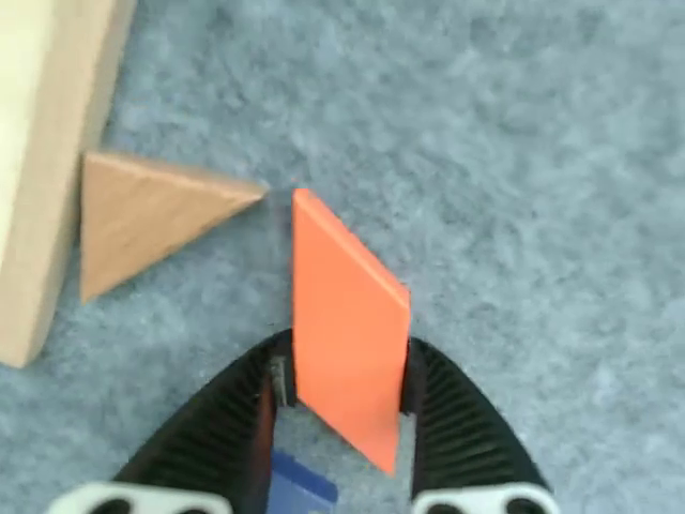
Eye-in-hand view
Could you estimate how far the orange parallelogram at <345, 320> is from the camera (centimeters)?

10.4

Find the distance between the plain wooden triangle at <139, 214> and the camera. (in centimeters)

10.0

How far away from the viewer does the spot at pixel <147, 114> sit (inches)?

4.0

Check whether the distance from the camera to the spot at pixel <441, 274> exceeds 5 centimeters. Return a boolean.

true

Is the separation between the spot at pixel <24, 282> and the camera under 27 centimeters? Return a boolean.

true

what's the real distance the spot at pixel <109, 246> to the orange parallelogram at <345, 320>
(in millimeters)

53

